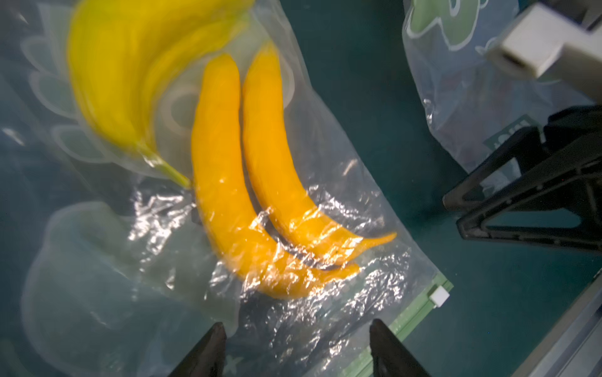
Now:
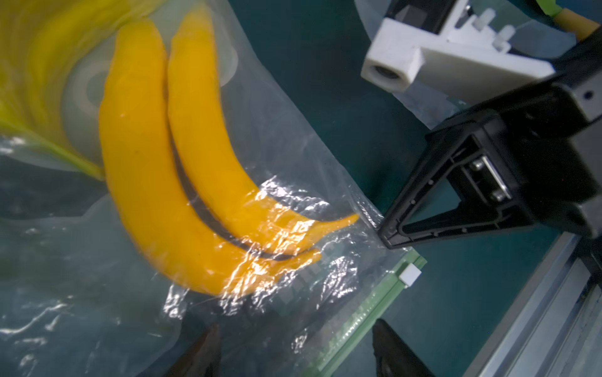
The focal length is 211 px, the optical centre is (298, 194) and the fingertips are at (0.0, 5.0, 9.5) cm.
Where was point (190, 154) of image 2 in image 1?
[262, 174]
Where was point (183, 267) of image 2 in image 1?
[253, 268]
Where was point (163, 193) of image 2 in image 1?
[241, 205]
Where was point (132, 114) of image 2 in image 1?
[220, 136]
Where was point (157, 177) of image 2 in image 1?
[237, 191]
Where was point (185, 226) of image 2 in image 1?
[256, 234]
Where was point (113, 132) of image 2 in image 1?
[202, 152]
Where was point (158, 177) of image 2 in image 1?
[238, 191]
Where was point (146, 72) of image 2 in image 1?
[231, 100]
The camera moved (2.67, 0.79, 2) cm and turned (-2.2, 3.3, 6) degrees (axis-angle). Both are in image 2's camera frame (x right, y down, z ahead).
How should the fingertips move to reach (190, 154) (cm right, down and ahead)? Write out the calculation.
Match in image 1: (262, 174)
Lens distortion: small
Without the rotation = (262, 174) rotated by (2.2, -3.3, -6) degrees = (247, 170)
Shift in x = 247 - 190 = 57 px
Pixels from centre = 247 - 298 = -51 px
Depth = (focal length * move right - pixels from centre * move ahead) / shift = (211 * 2.67 - (-51) * 2) / 57 = (563.37 - (-102)) / 57 = 665.37 / 57 = 11.7 cm
Right of the camera = (x - centre x) * depth / focal length = (190 - 298) * 11.7 / 211 = -6.0 cm
Down from the camera = (y - centre y) * depth / focal length = (154 - 194) * 11.7 / 211 = -2.2 cm
Offset = (right, down, depth) - fingertips = (-6.0, -2.2, 11.7) - (0.0, 5.0, 9.5) = (-6.0, -7.2, 2.2) cm
Would the fingertips close on that exact spot? no
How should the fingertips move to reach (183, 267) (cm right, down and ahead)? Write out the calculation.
Match in image 1: (253, 268)
Lens distortion: small
Without the rotation = (253, 268) rotated by (2.2, -3.3, -6) degrees = (248, 265)
Shift in x = 248 - 183 = 65 px
Pixels from centre = 248 - 298 = -50 px
Depth = (focal length * move right - pixels from centre * move ahead) / shift = (211 * 2.67 - (-50) * 2) / 65 = (563.37 - (-100)) / 65 = 663.37 / 65 = 10.2 cm
Right of the camera ~ -5.6 cm
Down from the camera ~ 3.3 cm
Offset = (right, down, depth) - fingertips = (-5.6, 3.3, 10.2) - (0.0, 5.0, 9.5) = (-5.6, -1.7, 0.7) cm
Would the fingertips close on that exact spot? no
